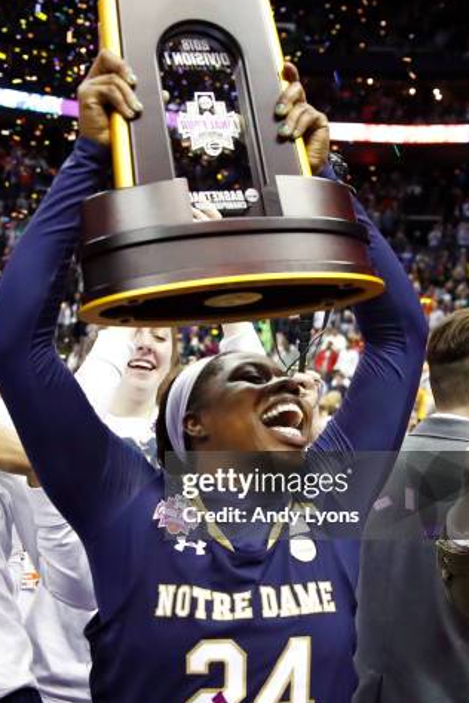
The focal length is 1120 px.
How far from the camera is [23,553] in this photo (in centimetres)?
295

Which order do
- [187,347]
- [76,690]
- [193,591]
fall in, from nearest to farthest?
1. [193,591]
2. [76,690]
3. [187,347]

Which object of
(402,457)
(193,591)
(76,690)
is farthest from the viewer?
(76,690)

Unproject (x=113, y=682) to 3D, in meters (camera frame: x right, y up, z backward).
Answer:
(-0.17, -0.48, -1.62)

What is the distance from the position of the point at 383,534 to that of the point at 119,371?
886 millimetres

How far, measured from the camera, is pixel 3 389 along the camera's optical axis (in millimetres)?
1538

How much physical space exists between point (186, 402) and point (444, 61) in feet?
74.8

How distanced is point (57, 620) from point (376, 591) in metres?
0.83

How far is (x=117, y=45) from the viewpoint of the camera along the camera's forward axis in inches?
52.9

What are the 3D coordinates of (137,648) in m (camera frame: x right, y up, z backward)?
(-0.14, -0.42, -1.60)

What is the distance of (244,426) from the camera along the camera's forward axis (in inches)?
69.3

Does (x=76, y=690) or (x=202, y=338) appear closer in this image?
(x=76, y=690)

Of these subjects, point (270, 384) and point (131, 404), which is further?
point (131, 404)

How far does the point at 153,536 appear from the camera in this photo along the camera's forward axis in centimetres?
165

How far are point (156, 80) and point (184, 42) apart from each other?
0.08 metres

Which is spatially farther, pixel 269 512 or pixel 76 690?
pixel 76 690

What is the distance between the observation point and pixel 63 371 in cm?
157

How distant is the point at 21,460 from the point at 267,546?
0.55 metres

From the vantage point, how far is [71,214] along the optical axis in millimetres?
1482

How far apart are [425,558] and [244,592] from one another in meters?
0.69

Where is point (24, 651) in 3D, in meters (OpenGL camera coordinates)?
(-0.42, -0.60, -2.23)

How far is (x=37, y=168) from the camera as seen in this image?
21.4 m

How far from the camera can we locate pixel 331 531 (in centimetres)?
174
